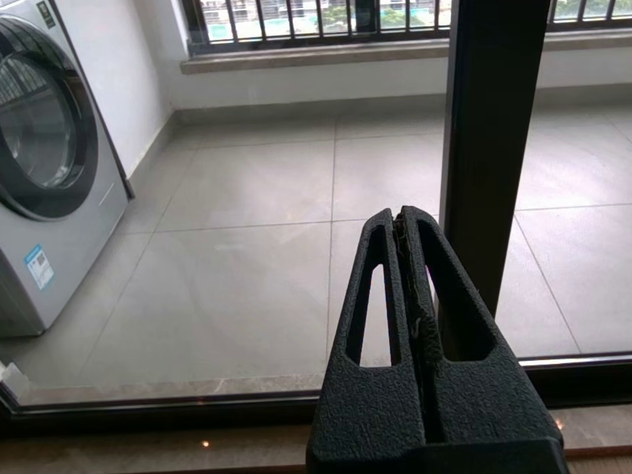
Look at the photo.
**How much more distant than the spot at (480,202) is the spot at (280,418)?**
0.32 m

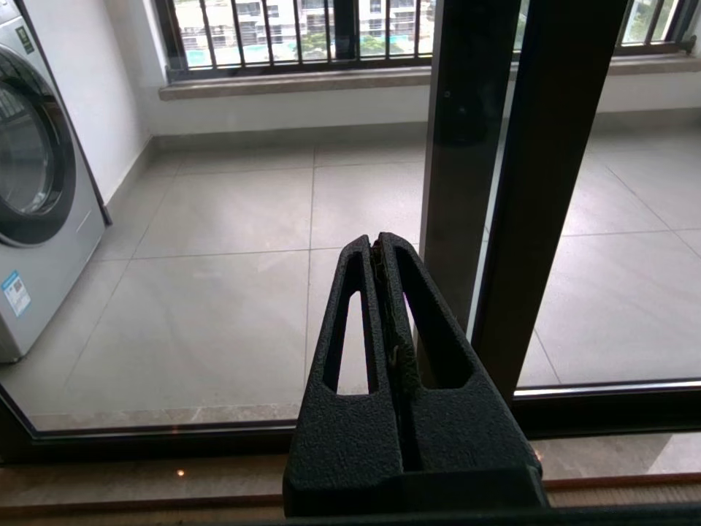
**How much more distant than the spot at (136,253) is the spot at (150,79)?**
0.47 m

